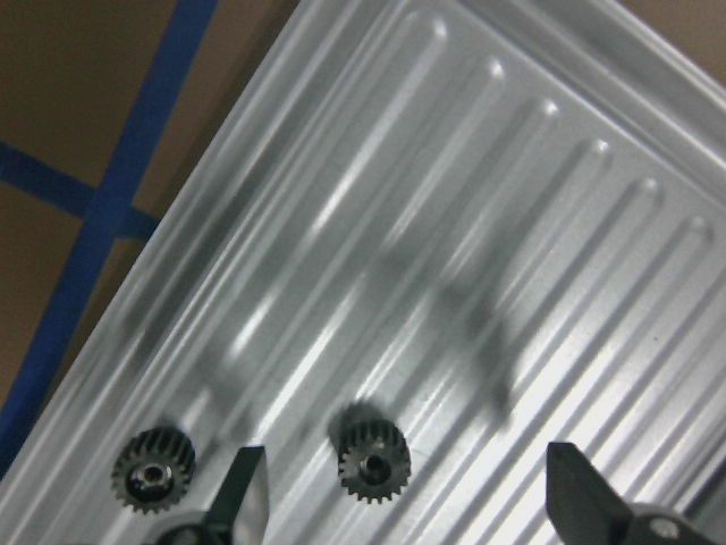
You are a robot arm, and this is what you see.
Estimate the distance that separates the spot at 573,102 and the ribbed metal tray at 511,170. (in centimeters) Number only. 2.6
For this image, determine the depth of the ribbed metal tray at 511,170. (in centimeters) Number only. 15.3
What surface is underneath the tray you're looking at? A brown surface with blue tape
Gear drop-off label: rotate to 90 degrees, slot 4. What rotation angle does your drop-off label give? 90 degrees
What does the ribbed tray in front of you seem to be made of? Shiny metal, likely aluminum
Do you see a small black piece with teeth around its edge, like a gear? Yes, there is
